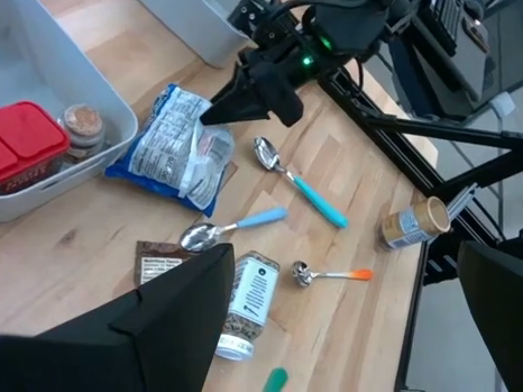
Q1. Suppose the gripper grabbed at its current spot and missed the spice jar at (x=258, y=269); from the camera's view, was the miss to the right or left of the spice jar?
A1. right

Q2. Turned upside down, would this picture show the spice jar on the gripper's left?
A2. no

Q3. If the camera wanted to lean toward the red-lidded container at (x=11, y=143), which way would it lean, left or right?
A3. left

